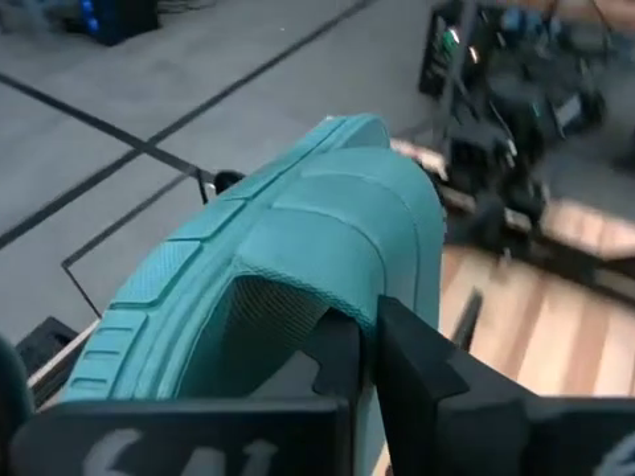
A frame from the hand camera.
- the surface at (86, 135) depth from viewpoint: 241 cm
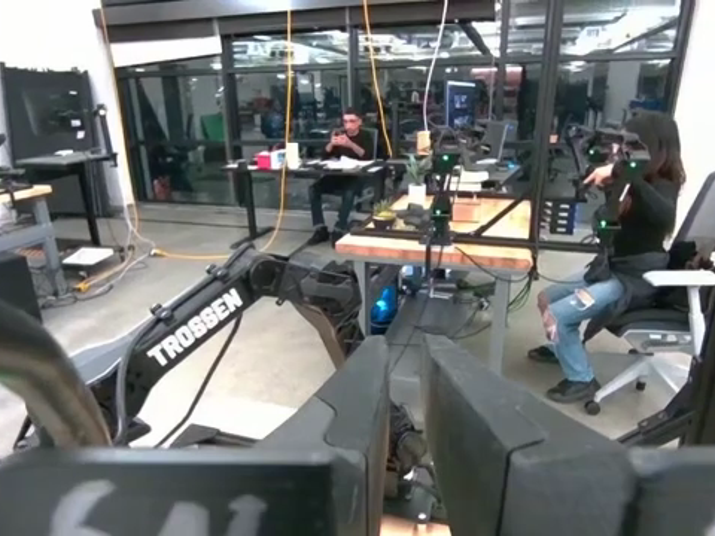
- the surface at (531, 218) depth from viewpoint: 209 cm
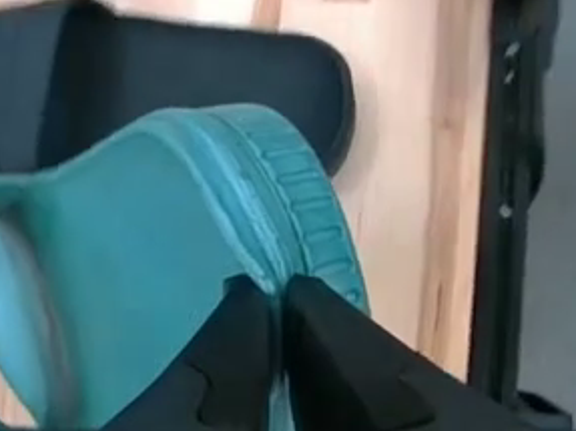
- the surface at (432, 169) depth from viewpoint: 31 cm
